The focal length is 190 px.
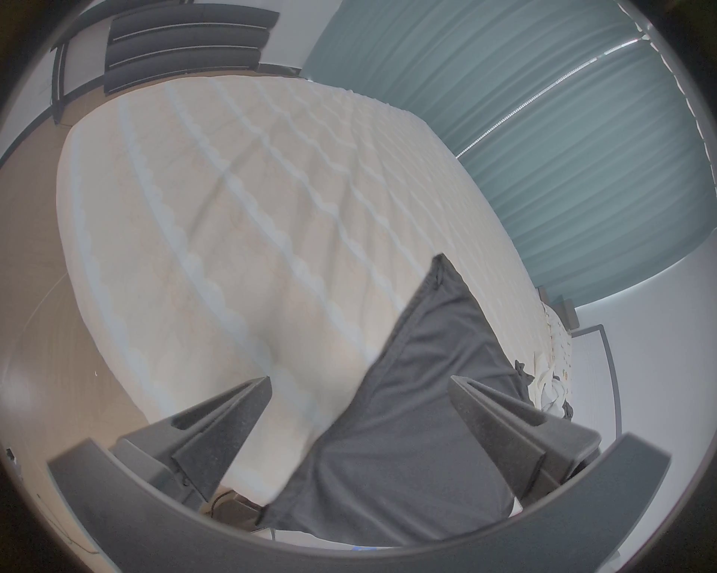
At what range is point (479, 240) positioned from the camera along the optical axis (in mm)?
539

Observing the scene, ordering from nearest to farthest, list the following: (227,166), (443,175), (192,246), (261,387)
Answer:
(261,387) → (192,246) → (227,166) → (443,175)

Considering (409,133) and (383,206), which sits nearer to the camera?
(383,206)

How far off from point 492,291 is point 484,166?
4.118 ft

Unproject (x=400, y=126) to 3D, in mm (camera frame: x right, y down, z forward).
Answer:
(152, -574, 564)

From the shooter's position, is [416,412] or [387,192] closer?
[416,412]

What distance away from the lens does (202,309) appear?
0.119 m

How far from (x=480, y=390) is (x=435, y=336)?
0.184 m

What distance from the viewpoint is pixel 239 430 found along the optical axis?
0.061 metres

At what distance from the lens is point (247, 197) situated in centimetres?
16.8

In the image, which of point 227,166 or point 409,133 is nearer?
point 227,166

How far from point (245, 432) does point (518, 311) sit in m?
0.830

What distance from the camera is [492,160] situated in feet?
3.490

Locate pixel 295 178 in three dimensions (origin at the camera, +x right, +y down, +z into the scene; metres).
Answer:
(-0.075, -0.132, 0.210)

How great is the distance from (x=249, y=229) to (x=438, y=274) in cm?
26.8

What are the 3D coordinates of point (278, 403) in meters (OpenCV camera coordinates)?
(-0.060, 0.089, 0.127)

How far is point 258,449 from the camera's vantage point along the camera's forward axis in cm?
10.7

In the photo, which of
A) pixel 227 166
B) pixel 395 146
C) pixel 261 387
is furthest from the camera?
pixel 395 146

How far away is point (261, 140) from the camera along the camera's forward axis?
0.659 ft

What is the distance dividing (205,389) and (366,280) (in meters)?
0.181

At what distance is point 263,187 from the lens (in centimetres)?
18.2

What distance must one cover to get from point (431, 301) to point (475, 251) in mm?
331

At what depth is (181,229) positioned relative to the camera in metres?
0.122
